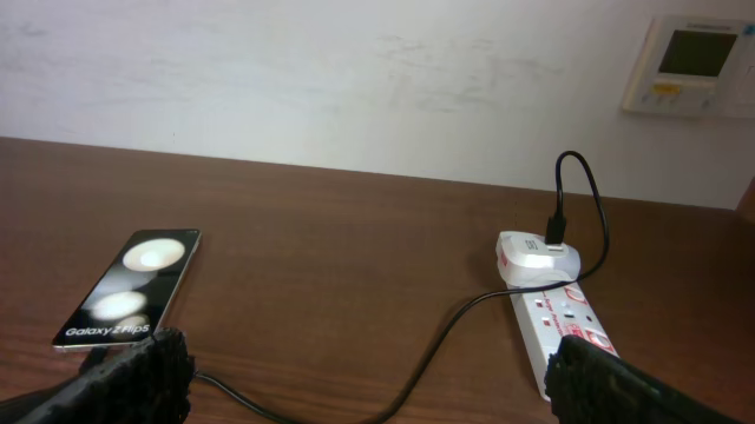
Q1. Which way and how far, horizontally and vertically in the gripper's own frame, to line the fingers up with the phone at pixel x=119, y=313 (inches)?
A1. It's 8.3 inches left and 5.4 inches down in the gripper's frame.

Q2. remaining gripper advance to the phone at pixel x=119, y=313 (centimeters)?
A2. 17.6 centimeters ahead.

